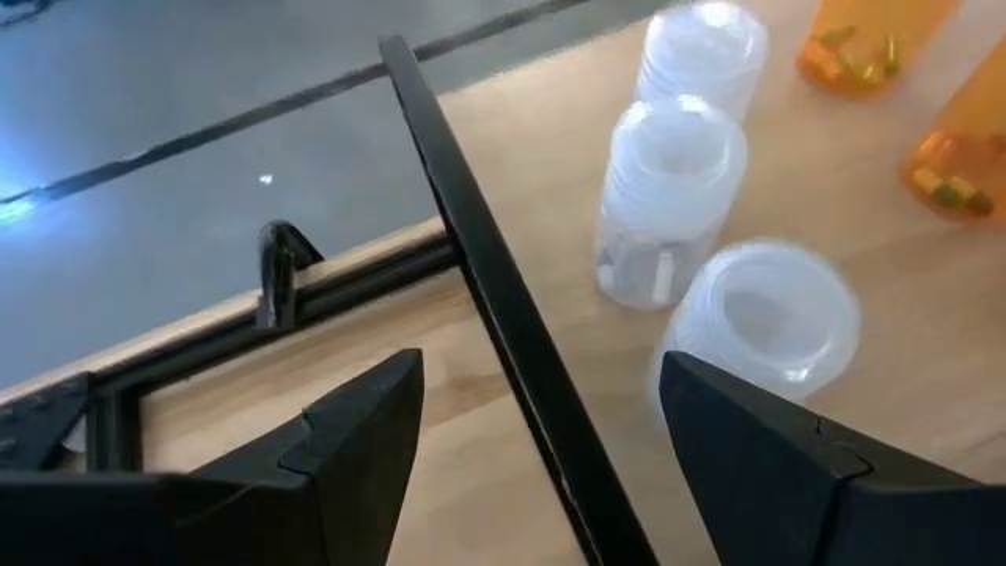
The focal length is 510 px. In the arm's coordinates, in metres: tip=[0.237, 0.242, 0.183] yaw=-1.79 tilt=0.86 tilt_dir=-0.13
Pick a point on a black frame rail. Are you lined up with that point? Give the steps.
Black frame rail: at (502, 315)
Going straight down, the gripper lands at: (555, 396)
Error right in the picture ≈ -0.012 m
Error up in the picture ≈ 0.022 m
Picture right, in the arm's axes = (cos(yaw), sin(yaw)) = (cos(-1.79), sin(-1.79)) = (-0.217, -0.976)
Picture up, in the arm's axes = (-sin(yaw), cos(yaw)) = (0.976, -0.217)
Move = error right · picture right + error up · picture up = -0.012 · (-0.217, -0.976) + 0.022 · (0.976, -0.217) = (0.024, 0.007) m
New position = tip + move = (0.237, 0.242) + (0.024, 0.007) = (0.261, 0.249) m
Length of the move = √(0.024² + 0.007²) = 0.025 m
Lined up (within 0.02 m)? 0.025 ≥ 0.02, so no
